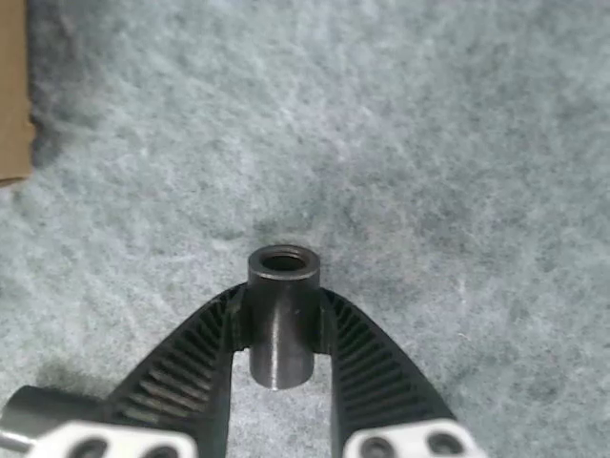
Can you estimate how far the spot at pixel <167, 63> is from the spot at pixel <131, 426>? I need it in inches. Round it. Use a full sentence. The direct distance between the spot at pixel <131, 426> and the spot at pixel <167, 63> works out to 4 inches.
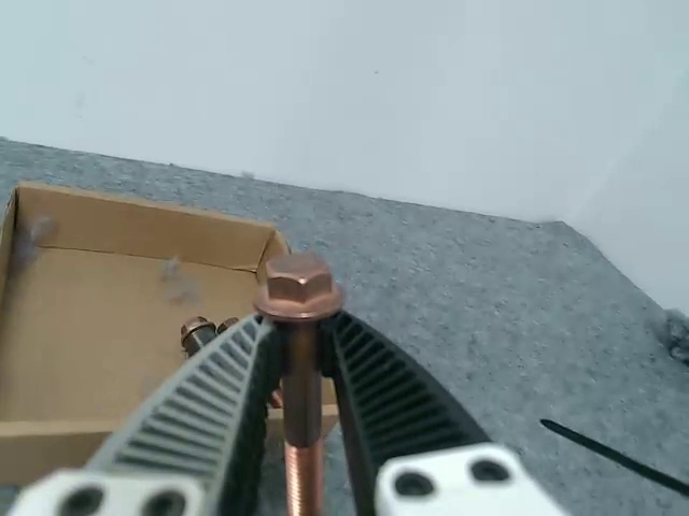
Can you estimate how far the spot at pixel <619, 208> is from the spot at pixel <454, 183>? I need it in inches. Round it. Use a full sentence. The direct distance between the spot at pixel <454, 183> and the spot at pixel <619, 208> works out to 9 inches.
